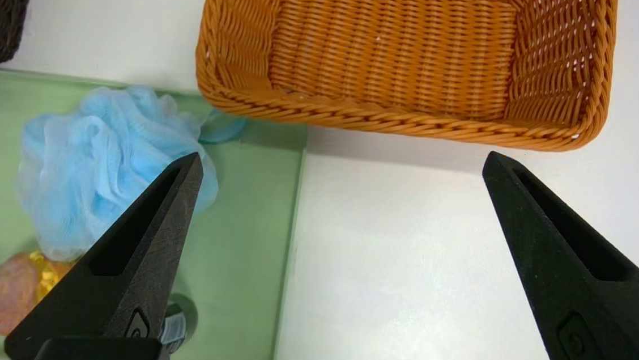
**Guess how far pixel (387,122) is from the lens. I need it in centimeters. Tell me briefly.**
The camera is separated from pixel (387,122) by 26.2 centimeters.

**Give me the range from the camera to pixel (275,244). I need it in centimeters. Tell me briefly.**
The depth of pixel (275,244) is 34.0 centimeters.

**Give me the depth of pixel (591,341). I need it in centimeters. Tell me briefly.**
The estimated depth of pixel (591,341) from the camera is 7.0 centimeters.

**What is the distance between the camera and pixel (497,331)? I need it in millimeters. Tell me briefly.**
Looking through the camera, pixel (497,331) is about 326 millimeters away.

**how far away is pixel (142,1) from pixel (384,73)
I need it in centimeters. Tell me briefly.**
The distance separating pixel (384,73) and pixel (142,1) is roughly 26.2 centimeters.

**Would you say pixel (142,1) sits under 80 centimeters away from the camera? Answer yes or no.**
yes

